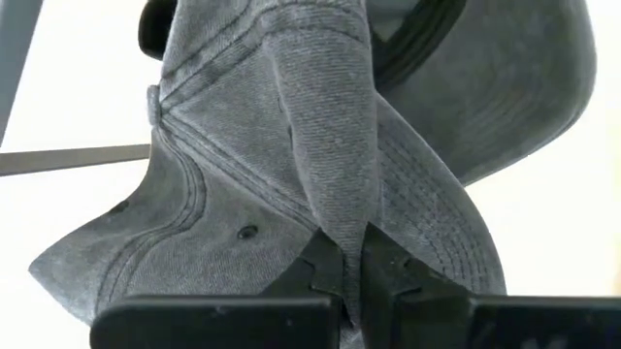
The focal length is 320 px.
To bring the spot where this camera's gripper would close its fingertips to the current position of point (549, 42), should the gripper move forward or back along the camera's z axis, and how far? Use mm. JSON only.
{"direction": "forward", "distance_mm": 21}

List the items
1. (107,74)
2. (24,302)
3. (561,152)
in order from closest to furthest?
(561,152) < (107,74) < (24,302)

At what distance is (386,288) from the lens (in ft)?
0.207

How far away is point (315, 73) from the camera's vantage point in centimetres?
8.8

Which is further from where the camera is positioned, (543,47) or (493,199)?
(493,199)

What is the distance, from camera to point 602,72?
16.9 centimetres

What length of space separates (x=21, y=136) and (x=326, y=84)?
1.256ft

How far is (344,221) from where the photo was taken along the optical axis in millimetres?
92

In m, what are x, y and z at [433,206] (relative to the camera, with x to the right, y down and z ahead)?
(0.043, 0.010, 0.112)

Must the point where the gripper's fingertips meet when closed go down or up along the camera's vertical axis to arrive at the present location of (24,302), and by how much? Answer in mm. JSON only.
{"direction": "down", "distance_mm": 131}

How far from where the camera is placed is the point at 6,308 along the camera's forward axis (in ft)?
1.270

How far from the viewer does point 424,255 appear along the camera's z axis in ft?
0.366

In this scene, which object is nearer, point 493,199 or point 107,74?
point 493,199

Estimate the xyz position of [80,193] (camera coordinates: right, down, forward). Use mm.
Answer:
(-230, 16, 309)

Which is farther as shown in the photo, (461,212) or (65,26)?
(65,26)

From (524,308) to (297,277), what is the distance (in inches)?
1.59

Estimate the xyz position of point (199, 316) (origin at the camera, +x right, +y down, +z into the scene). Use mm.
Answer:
(-13, 16, 36)

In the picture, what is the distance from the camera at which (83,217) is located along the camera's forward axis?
0.313 metres

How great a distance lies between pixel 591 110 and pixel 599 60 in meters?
0.026

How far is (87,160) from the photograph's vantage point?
0.187m

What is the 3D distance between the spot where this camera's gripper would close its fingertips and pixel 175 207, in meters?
0.081

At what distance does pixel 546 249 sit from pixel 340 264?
0.613 ft

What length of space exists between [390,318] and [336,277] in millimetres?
13

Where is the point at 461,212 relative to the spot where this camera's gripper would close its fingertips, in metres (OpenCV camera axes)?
(0.043, -0.006, 0.003)

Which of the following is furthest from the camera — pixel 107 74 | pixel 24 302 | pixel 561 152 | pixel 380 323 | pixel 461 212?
pixel 24 302

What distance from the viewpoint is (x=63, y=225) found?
326 mm
